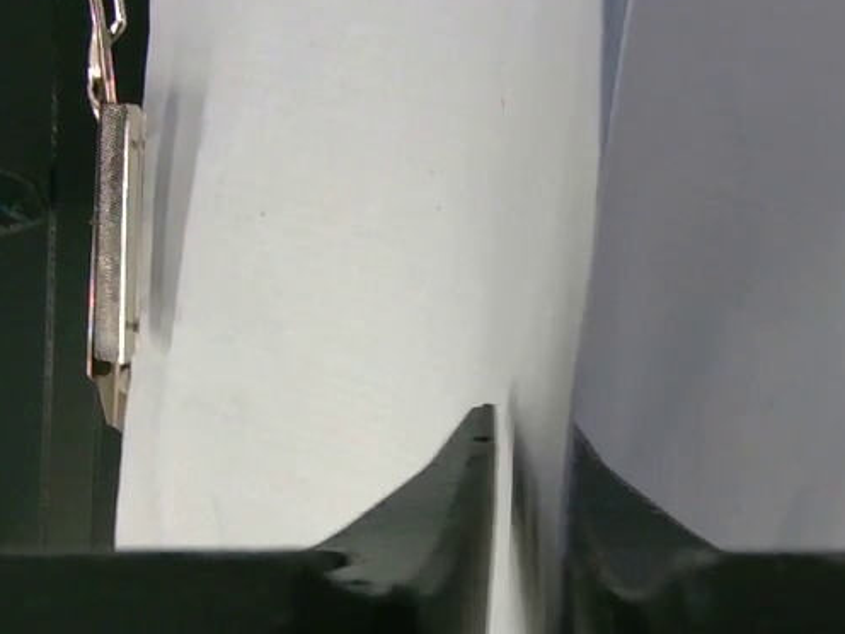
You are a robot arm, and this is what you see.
fingertip-to-metal spine clip @ (114, 312) distance: 135 mm
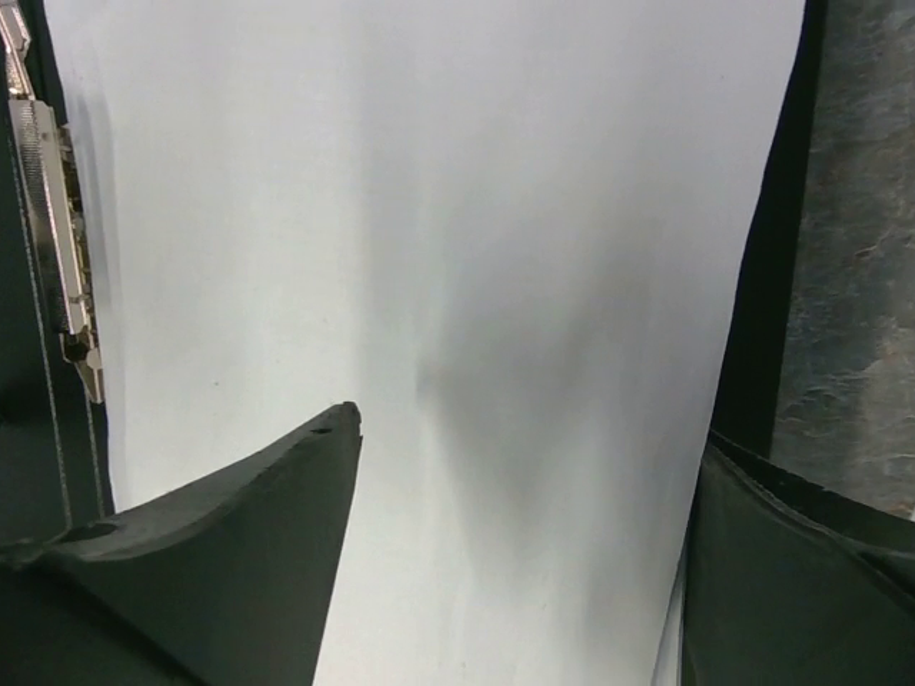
fingertip-to-metal spine clip @ (40, 136) distance: 184 mm
